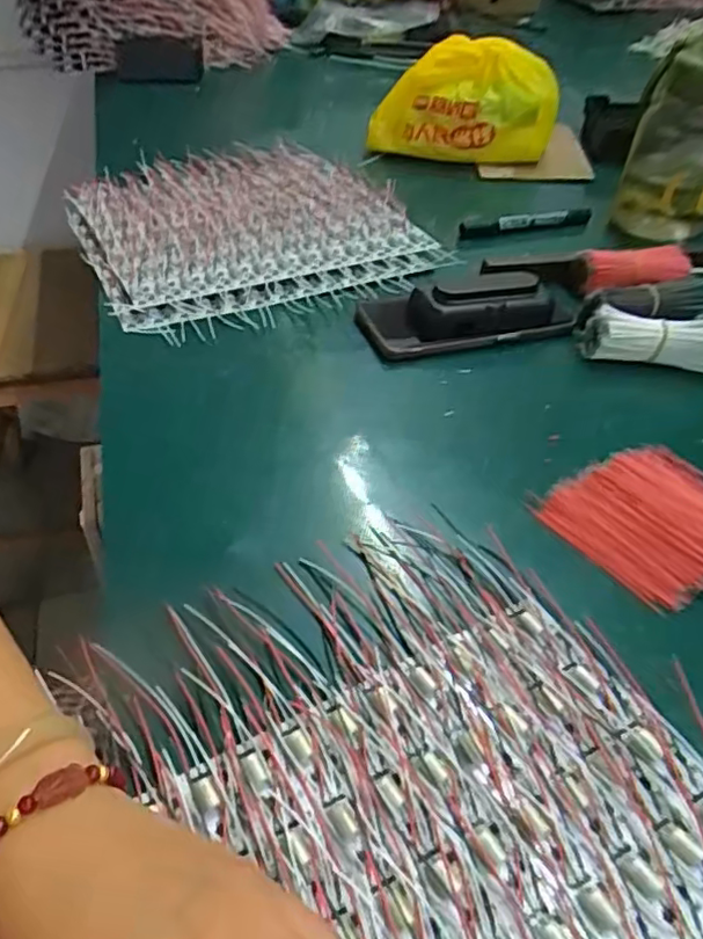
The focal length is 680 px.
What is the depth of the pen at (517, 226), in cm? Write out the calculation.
Opposite edges: (458, 232), (591, 214)
Actual span across the view ≈ 13.2 cm
Span in the image = √((591 - 458)² + (232 - 214)²) = 134 px
Distance = focal length × actual span / span in the image = 680 × 13.2 / 134 = 67.0 cm
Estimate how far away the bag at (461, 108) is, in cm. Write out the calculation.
Opposite edges: (372, 113), (558, 111)
Actual span across the view ≈ 20.9 cm
Span in the image = √((558 - 372)² + (113 - 111)²) = 186 px
Distance = focal length × actual span / span in the image = 680 × 20.9 / 186 = 76.4 cm
